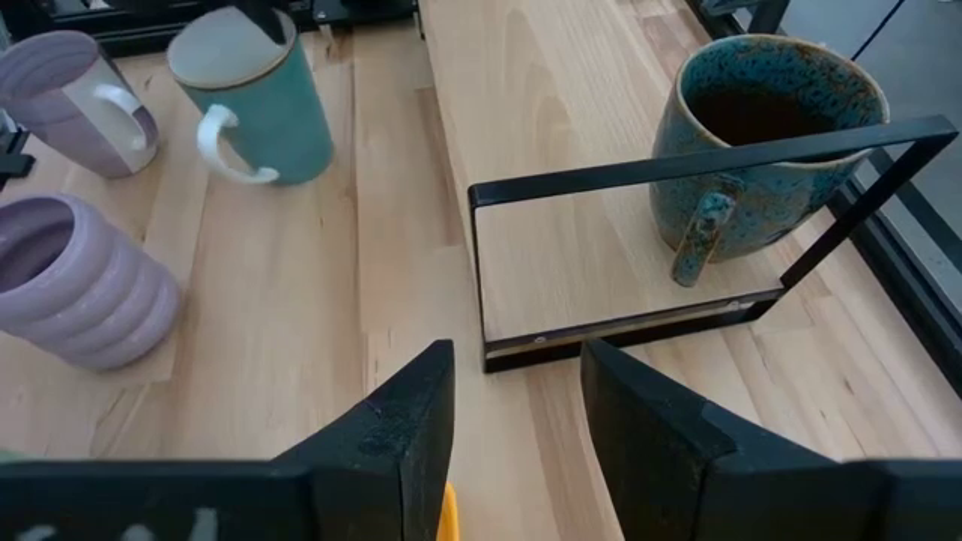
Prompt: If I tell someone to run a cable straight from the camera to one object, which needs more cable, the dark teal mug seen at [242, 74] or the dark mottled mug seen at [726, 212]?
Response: the dark teal mug

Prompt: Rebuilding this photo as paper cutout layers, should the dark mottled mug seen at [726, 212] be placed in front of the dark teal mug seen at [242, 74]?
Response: yes

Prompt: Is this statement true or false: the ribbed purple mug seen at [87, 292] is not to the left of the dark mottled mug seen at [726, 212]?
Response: false

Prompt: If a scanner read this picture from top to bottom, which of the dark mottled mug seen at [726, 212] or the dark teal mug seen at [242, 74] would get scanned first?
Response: the dark teal mug

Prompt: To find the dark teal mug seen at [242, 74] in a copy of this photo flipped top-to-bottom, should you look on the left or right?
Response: left

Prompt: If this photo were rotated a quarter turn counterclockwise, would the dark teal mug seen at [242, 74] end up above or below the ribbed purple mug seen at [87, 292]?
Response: above

